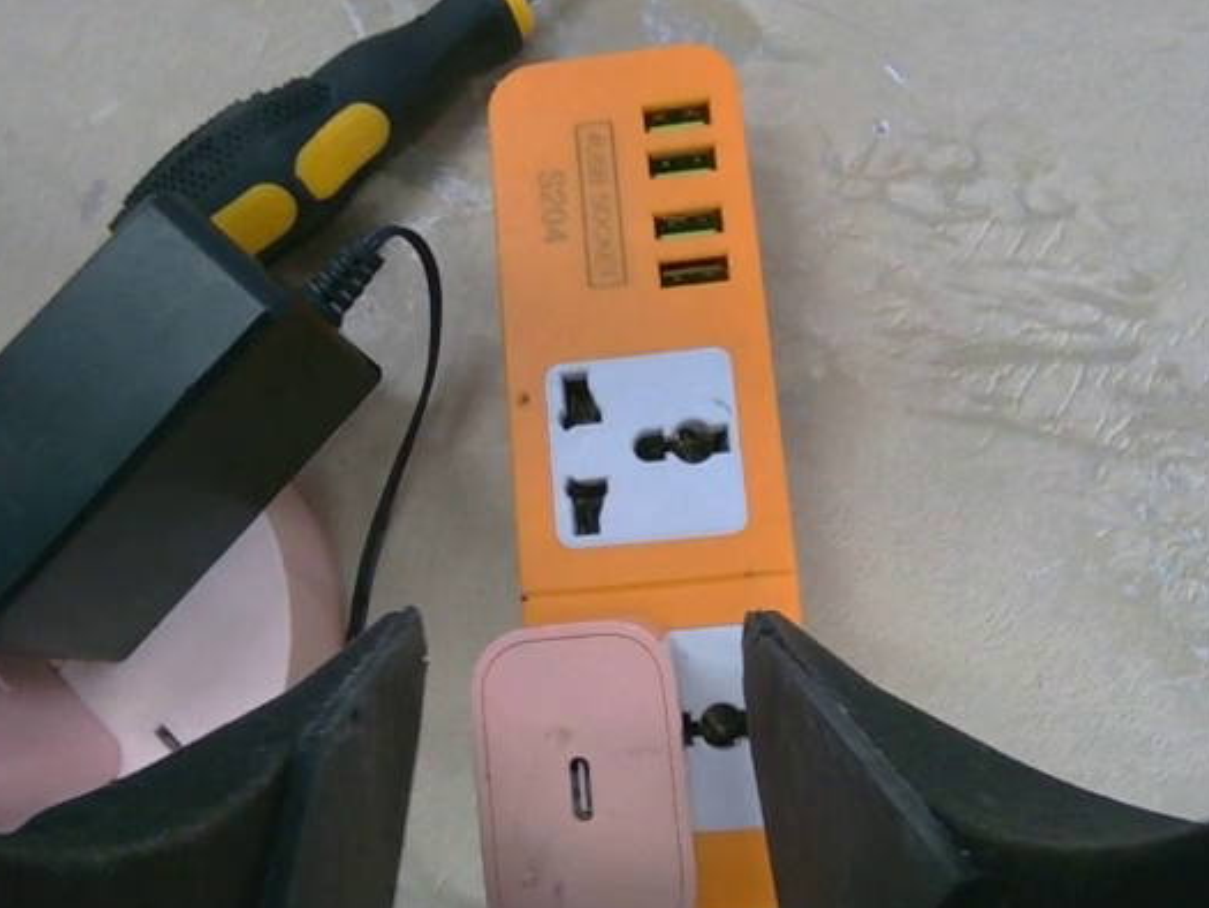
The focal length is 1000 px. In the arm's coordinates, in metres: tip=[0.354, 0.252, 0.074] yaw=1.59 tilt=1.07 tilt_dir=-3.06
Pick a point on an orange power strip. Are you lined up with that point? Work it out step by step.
Orange power strip: at (655, 531)
Where the gripper would land, going straight down: (584, 648)
Offset right in the image: about 0.009 m
Offset up in the image: about 0.022 m
Image right, in the arm's axes = (cos(yaw), sin(yaw)) = (cos(1.59), sin(1.59)) = (-0.019, 1.000)
Image up, in the arm's axes = (-sin(yaw), cos(yaw)) = (-1.000, -0.019)
Move = offset right * image right + offset up * image up = 0.009 * (-0.019, 1.000) + 0.022 * (-1.000, -0.019) = (-0.022, 0.009) m
Goal = tip + move = (0.354, 0.252) + (-0.022, 0.009) = (0.332, 0.261) m
Length of the move = sqrt((-0.022)^2 + 0.009^2) = 0.024 m
Lined up (within 0.02 m)? 0.024 >= 0.02, so no
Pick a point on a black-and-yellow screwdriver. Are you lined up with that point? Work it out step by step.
Black-and-yellow screwdriver: at (270, 167)
Where the gripper would land, going straight down: (584, 648)
Offset right in the image: about -0.066 m
Offset up in the image: about 0.096 m
Image right, in the arm's axes = (cos(yaw), sin(yaw)) = (cos(1.59), sin(1.59)) = (-0.019, 1.000)
Image up, in the arm's axes = (-sin(yaw), cos(yaw)) = (-1.000, -0.019)
Move = offset right * image right + offset up * image up = -0.066 * (-0.019, 1.000) + 0.096 * (-1.000, -0.019) = (-0.095, -0.068) m
Goal = tip + move = (0.354, 0.252) + (-0.095, -0.068) = (0.259, 0.184) m
Length of the move = sqrt((-0.095)^2 + (-0.068)^2) = 0.117 m
Lined up (within 0.02 m)? 0.117 >= 0.02, so no
